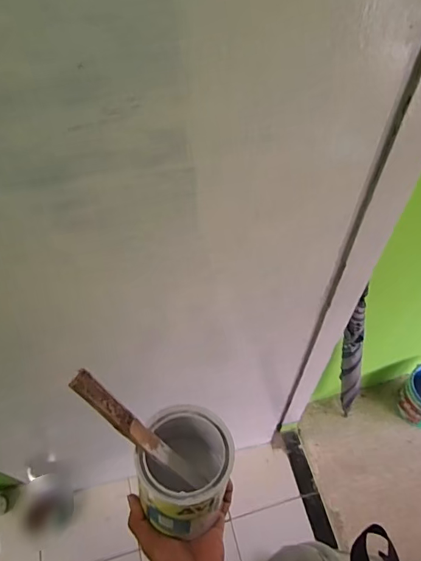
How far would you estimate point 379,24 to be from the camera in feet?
1.174

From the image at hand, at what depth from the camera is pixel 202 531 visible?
0.472m

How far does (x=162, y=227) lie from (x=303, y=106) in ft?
0.684

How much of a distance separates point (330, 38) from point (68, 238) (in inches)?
13.49

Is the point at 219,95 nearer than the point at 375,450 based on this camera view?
Yes

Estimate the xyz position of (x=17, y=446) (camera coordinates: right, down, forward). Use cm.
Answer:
(-62.2, 53.4, 133.5)

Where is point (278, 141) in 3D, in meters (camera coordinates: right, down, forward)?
(0.071, -0.145, 0.433)

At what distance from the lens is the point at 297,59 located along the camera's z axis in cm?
36.8

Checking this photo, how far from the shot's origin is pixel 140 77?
34.6cm

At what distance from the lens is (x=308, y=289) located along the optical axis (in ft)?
2.244

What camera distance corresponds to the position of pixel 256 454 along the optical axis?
148.8cm

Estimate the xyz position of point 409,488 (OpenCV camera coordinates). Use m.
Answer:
(0.696, 0.726, 1.449)

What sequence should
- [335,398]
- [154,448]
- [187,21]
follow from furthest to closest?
[335,398]
[154,448]
[187,21]

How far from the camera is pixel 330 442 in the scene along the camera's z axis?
1565 millimetres

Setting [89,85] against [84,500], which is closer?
[89,85]

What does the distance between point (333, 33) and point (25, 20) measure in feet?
0.810

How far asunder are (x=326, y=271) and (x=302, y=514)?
1.108 m

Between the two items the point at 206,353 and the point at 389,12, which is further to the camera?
the point at 206,353

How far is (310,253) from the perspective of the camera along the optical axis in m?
0.607

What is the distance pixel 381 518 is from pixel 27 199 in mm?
1505

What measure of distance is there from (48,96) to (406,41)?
318 millimetres

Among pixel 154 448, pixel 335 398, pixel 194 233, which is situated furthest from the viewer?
pixel 335 398

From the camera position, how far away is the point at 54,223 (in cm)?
46.2
